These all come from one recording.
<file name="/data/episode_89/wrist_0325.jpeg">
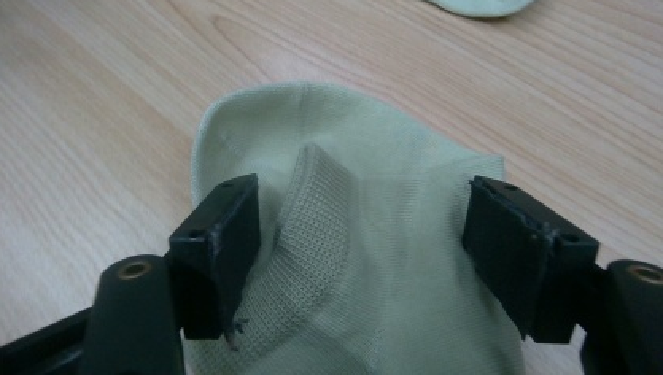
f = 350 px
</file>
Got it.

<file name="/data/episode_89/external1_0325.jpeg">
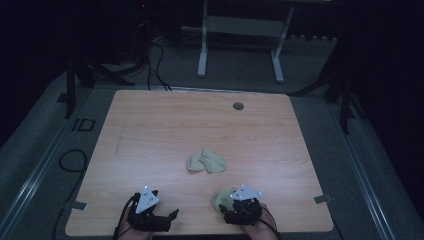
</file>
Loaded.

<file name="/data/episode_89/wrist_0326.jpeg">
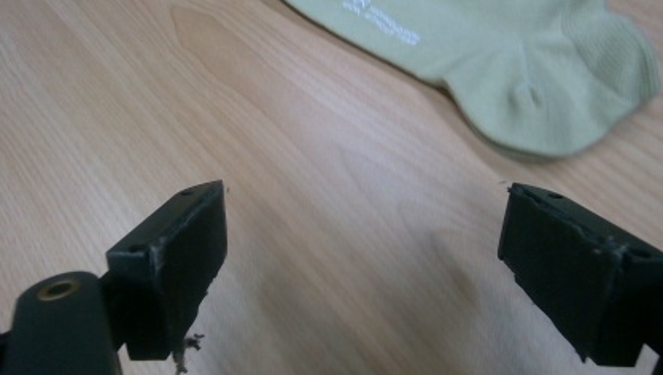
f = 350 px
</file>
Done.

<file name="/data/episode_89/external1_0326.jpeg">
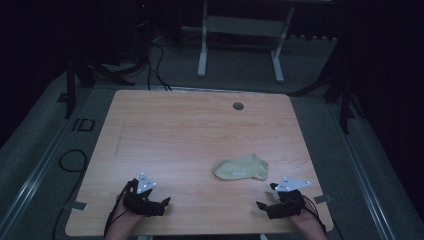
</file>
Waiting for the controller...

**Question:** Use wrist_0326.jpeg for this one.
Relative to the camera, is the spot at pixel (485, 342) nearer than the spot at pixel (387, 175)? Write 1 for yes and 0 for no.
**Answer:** 1

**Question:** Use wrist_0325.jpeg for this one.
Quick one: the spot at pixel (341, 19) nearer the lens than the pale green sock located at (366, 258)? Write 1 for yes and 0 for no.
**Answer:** 0

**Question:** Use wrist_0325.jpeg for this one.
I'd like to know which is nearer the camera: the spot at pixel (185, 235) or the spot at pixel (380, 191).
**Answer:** The spot at pixel (185, 235), by the look of it.

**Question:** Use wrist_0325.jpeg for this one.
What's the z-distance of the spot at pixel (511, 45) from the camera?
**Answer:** It's roughly 0.144 m from the lens.

